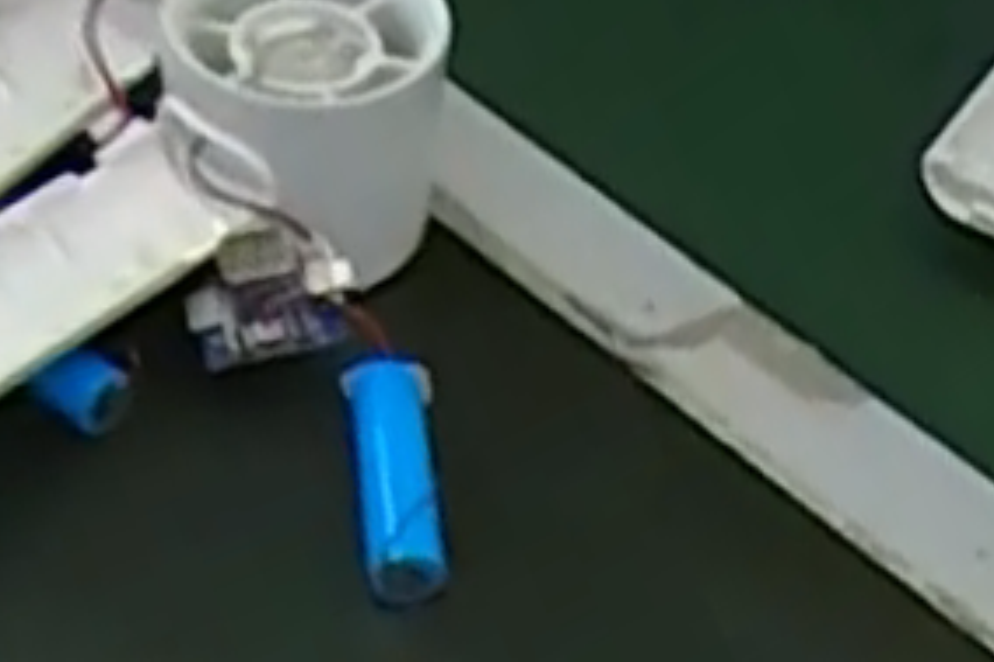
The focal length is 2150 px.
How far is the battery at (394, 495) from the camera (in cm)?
41.1
